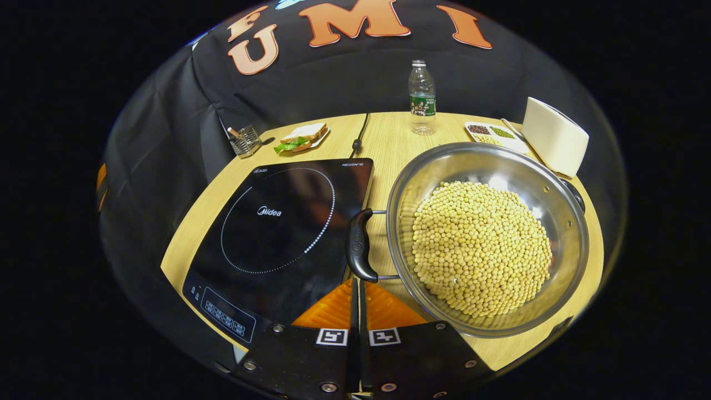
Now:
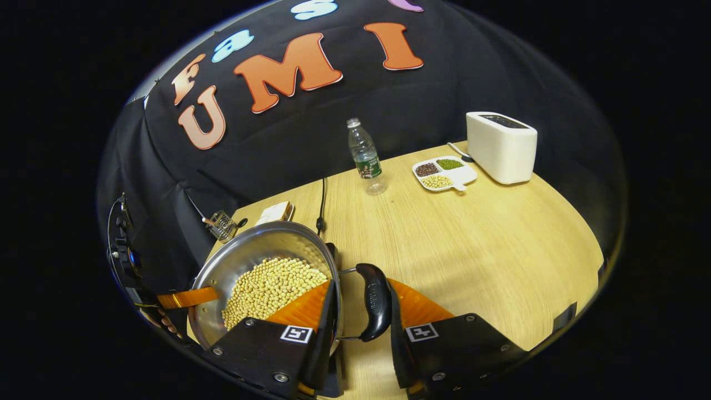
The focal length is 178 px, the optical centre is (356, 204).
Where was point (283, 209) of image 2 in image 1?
[317, 128]
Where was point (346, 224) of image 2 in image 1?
[386, 151]
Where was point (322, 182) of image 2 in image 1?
[365, 115]
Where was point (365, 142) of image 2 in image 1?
[426, 82]
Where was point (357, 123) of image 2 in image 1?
[423, 64]
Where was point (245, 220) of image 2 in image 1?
[272, 138]
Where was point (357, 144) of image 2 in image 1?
[418, 81]
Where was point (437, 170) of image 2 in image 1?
[490, 133]
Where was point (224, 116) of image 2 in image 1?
[278, 47]
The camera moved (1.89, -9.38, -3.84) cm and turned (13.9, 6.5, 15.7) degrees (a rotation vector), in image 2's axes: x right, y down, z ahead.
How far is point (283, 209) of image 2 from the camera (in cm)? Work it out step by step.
Same point in image 1: (317, 128)
Lens distortion: too large to triangulate
Estimated depth ≈ 47.2 cm
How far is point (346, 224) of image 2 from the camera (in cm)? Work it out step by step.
Same point in image 1: (386, 151)
Lens distortion: too large to triangulate
Estimated depth ≈ 42.2 cm
